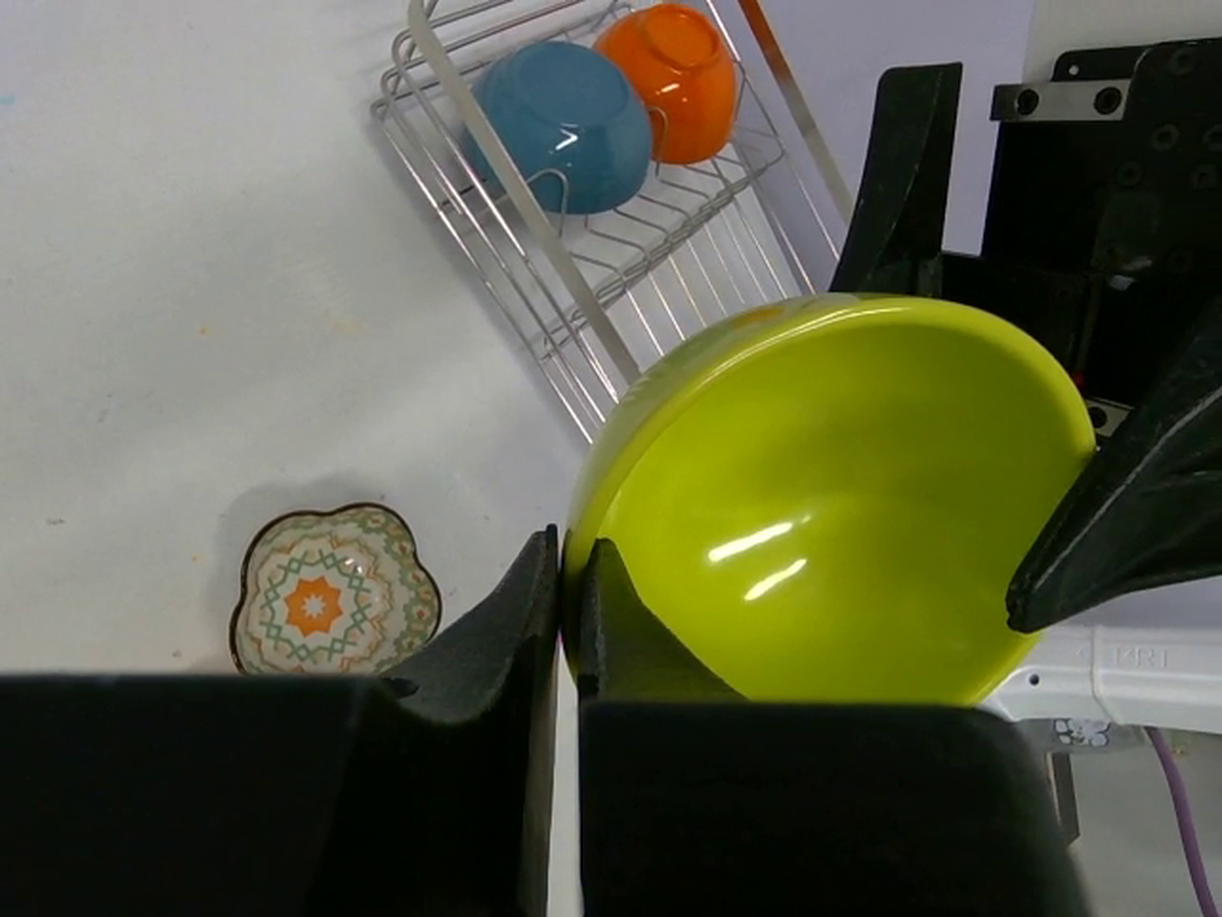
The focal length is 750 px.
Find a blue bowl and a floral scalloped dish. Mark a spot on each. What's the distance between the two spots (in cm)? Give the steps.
Blue bowl: pixel (566, 115), depth ≈ 40.9 cm
Floral scalloped dish: pixel (340, 600), depth ≈ 37.6 cm
Offset in the image plane ≈ 28.3 cm
Depth offset = 40.9 - 37.6 = 3.3 cm
Straight-line distance = √(offset in the image plane² + depth offset²) = √(28.3² + 3.3²) = 28.5 cm
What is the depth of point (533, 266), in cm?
49.3
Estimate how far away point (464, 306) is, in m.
0.460
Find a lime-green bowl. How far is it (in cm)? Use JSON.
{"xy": [825, 486], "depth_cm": 17.9}
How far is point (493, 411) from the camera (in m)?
0.463
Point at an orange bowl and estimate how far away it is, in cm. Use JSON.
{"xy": [673, 52], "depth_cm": 47.7}
